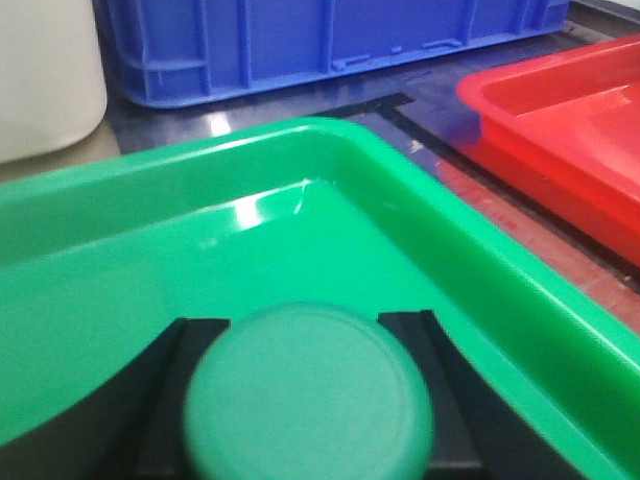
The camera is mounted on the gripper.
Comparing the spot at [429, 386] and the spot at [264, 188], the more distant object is the spot at [264, 188].
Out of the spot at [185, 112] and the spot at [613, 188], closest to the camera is the spot at [613, 188].
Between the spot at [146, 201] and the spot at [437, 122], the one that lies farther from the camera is the spot at [437, 122].
